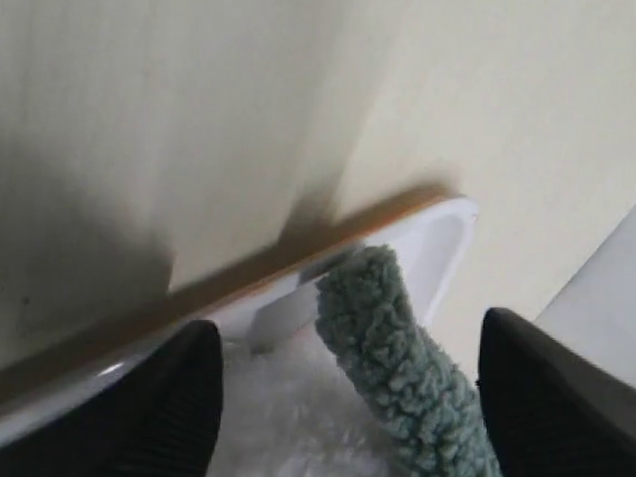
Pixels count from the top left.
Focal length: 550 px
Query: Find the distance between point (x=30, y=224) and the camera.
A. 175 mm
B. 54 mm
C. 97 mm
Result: C. 97 mm
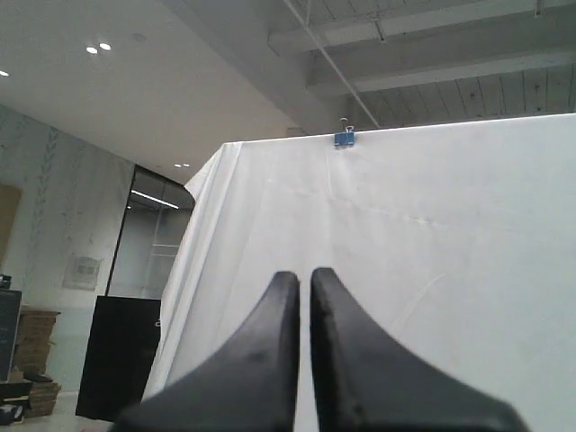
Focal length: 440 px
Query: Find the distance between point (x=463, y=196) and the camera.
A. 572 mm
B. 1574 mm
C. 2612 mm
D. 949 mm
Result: D. 949 mm
